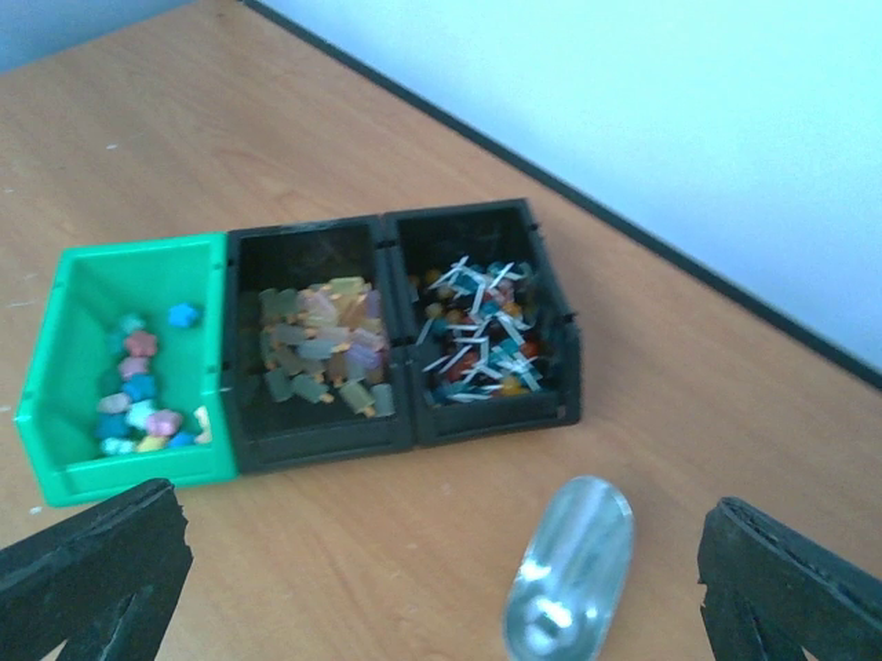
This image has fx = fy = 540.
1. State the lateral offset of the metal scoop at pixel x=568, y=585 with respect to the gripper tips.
Right: 70 mm.
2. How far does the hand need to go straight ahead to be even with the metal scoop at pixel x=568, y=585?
Around 145 mm.
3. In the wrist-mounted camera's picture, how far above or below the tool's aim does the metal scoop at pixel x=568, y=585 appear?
Down: 196 mm.
